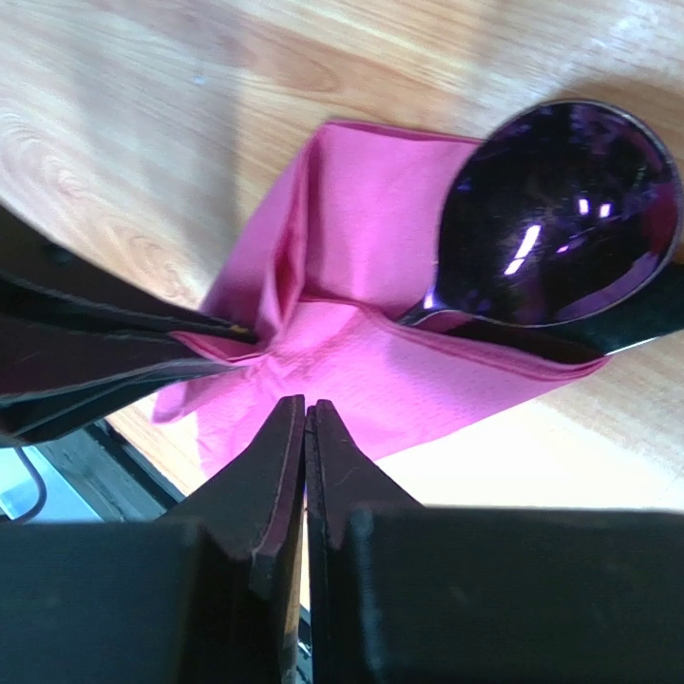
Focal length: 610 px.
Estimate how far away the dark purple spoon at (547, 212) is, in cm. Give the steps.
True size ≈ 4.4 cm
Edge pixels: (443, 211), (683, 215)
Apparent size = √((683 - 443)² + (215 - 211)²) = 240 px
Depth = focal length · true size / apparent size = 610 · 4.4 / 240 = 11.2 cm
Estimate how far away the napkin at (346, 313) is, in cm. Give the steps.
True size ≈ 8.6 cm
Edge pixels: (285, 169), (404, 448)
Apparent size = √((404 - 285)² + (448 - 169)²) = 303 px
Depth = focal length · true size / apparent size = 610 · 8.6 / 303 = 17.3 cm
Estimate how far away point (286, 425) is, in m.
0.121
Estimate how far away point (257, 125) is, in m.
0.169
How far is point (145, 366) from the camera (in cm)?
17.4
